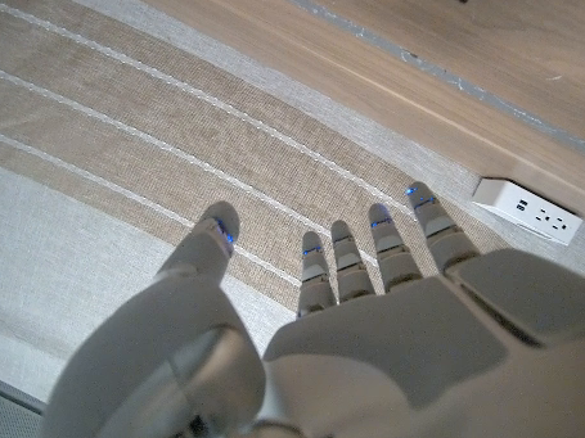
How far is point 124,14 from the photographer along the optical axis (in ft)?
1.762

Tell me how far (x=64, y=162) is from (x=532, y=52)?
71.3 cm

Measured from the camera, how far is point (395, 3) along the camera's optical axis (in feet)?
0.655

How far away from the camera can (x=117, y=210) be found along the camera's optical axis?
0.573 m

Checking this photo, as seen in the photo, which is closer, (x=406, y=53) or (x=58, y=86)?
(x=406, y=53)

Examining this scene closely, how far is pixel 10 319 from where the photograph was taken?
2.056 feet

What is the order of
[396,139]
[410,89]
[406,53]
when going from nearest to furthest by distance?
1. [406,53]
2. [410,89]
3. [396,139]

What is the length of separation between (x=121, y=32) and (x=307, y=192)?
43.5 centimetres

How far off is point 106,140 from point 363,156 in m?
0.489

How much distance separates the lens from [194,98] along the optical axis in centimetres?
53.9

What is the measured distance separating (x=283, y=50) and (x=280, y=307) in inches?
16.34

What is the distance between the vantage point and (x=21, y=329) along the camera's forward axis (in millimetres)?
628

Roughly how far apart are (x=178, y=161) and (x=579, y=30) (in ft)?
1.793

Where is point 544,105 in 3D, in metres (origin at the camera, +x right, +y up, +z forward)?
(0.208, 0.086, 0.230)

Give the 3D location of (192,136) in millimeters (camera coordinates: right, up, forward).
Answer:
(-187, 142, 545)

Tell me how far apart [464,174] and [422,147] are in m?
0.094

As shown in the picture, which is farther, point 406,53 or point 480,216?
point 480,216

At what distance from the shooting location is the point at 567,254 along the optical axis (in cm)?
52.6

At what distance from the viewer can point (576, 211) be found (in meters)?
0.465

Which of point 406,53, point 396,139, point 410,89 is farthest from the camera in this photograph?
point 396,139

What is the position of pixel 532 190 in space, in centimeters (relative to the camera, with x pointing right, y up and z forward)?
(40.5, 4.4, 46.9)

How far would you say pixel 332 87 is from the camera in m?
0.457

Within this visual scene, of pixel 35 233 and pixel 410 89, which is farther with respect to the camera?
pixel 35 233
